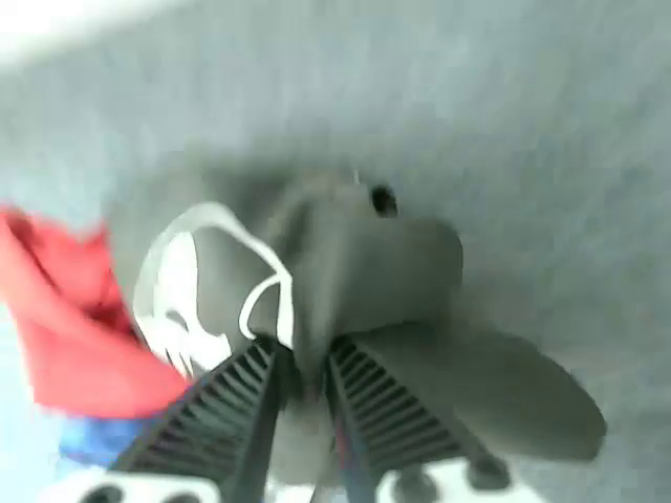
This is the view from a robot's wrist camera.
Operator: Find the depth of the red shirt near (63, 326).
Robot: around 0.249 meters
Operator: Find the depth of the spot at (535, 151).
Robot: around 0.297 meters
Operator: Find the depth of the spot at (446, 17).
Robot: around 0.324 meters
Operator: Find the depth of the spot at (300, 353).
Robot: around 0.124 meters
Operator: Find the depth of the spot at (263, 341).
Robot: around 0.123 meters
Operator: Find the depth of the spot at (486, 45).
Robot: around 0.314 meters
